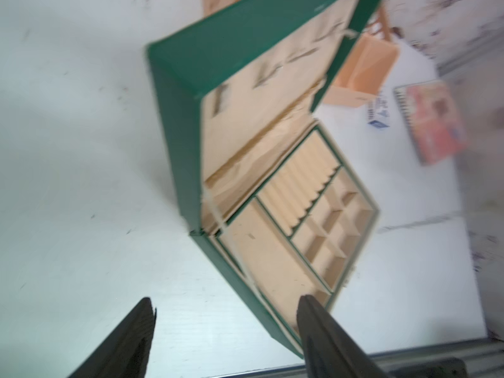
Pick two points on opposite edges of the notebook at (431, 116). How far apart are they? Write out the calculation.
Real size ≈ 19.2 cm
Opposite edges: (419, 83), (447, 156)
Size in the image = √((447 - 419)² + (156 - 83)²) = 78 px
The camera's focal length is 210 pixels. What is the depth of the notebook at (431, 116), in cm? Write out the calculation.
Depth = focal length · real size / size in the image = 210 · 19.2 / 78 = 51.7 cm
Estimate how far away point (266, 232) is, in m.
0.251
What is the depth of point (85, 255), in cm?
21.9
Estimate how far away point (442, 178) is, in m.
0.534
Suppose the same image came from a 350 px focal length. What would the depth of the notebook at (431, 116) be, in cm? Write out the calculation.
Depth = focal length · real size / size in the image = 350 · 19.2 / 78 = 86.2 cm
